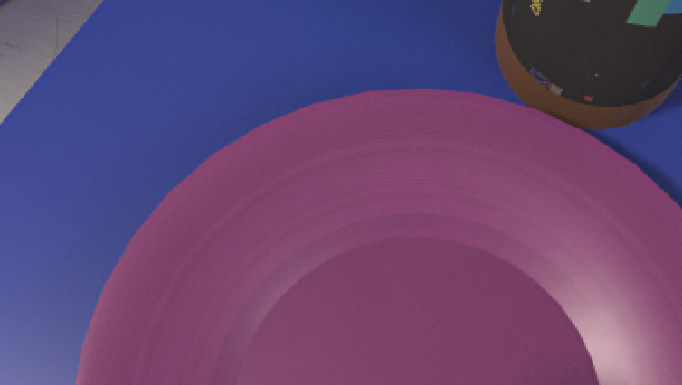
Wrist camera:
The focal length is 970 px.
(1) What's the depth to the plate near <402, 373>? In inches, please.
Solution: I'd say 8.9in.
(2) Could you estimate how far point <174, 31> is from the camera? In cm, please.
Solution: It's roughly 26.1cm from the lens.
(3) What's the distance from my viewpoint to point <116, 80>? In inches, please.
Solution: It's about 10.1in away.
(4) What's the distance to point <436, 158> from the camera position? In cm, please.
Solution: 23.5cm from the camera.
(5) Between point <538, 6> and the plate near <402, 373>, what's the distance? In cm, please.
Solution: That's roughly 8.9cm.
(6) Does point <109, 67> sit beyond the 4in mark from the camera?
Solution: yes
